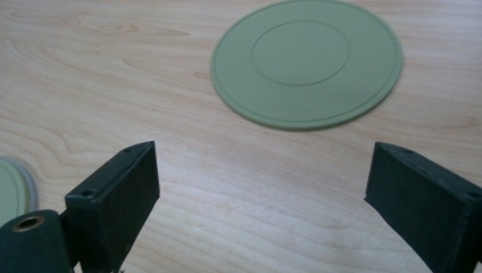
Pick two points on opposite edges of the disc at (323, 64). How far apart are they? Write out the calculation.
True size ≈ 15.5 cm
Opposite edges: (212, 64), (401, 64)
Size in the image = 401 - 212 = 189 px
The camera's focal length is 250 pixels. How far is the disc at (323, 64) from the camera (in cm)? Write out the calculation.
Distance from the camera = focal length * true size / size in the image = 250 * 15.5 / 189 = 20.5 cm
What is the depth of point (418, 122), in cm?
16.7
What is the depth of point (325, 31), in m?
0.222
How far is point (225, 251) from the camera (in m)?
0.147
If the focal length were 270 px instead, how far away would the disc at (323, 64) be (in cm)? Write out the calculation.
Distance from the camera = focal length * true size / size in the image = 270 * 15.5 / 189 = 22.1 cm
